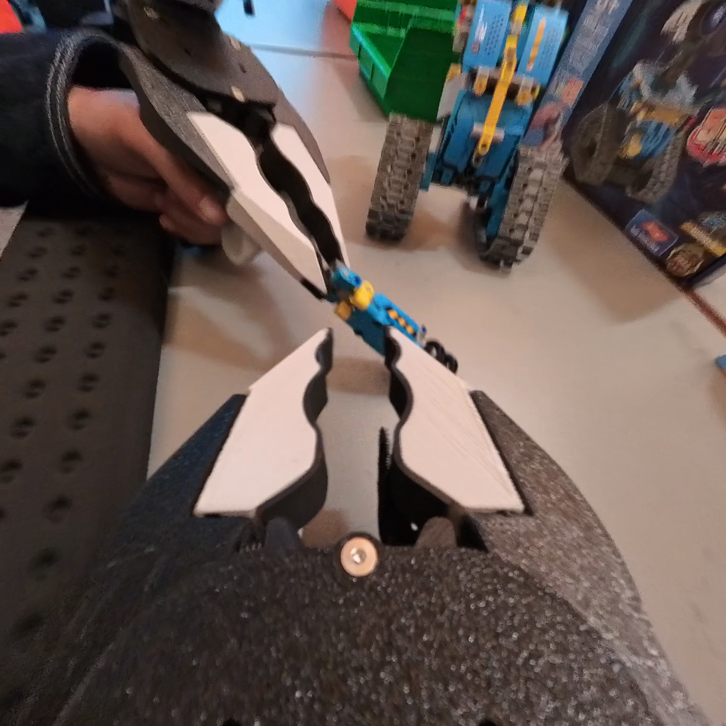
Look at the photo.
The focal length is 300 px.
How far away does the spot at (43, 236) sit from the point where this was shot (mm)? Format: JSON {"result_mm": 213}
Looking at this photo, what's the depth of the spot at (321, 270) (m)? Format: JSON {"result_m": 0.164}
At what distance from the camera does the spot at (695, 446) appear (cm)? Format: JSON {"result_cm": 22.8}
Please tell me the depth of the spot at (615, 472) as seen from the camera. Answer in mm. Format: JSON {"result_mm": 207}
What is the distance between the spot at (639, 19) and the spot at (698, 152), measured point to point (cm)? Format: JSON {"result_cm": 15.3}
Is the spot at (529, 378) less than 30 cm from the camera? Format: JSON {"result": true}
